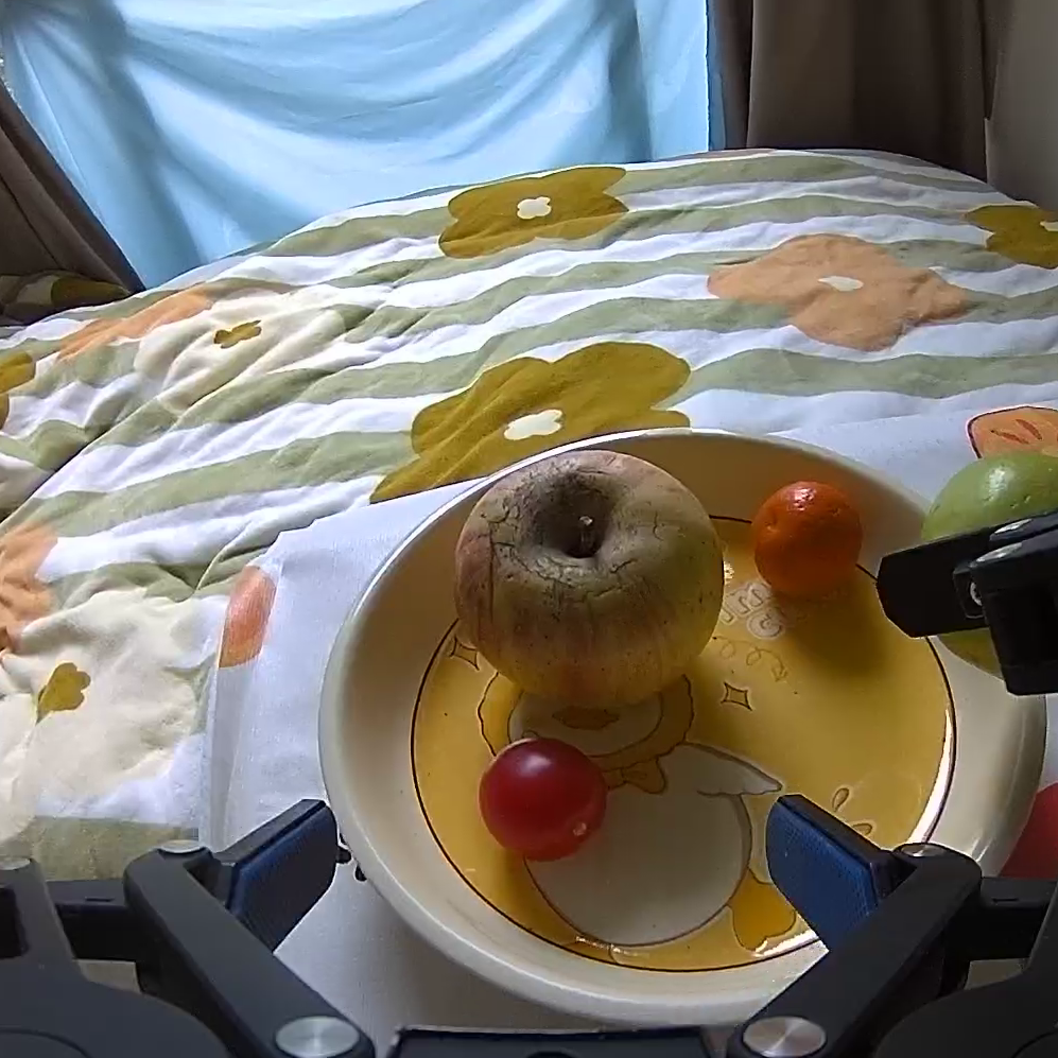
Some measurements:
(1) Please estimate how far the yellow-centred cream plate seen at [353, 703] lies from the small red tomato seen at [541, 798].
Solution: Close to 2.5in.
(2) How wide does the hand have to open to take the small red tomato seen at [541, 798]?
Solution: Close to 1.2in.
